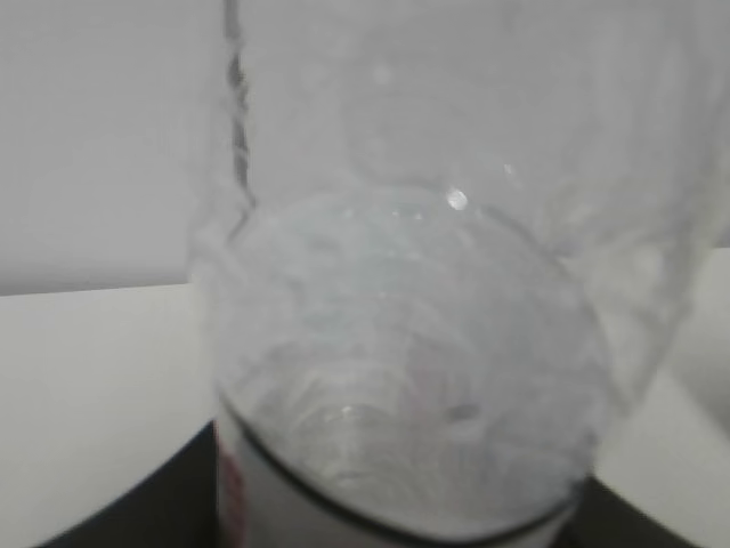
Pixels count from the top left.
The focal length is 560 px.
In terms of depth, which comes first from the camera: the surface at 62,193 or the surface at 715,465? Answer: The surface at 715,465.
In terms of depth, which comes first from the camera: the surface at 724,255 or the surface at 121,421? Answer: The surface at 121,421.
In terms of depth, which comes first from the camera: the surface at 683,443 or the surface at 54,522? Answer: The surface at 54,522.
From where this photo was taken, how far away is the surface at 232,26, in mm? Answer: 275 millimeters.
Kindly provide the distance between the surface at 724,255 and the surface at 715,465. Report lengths in mm. Answer: 221 millimeters.
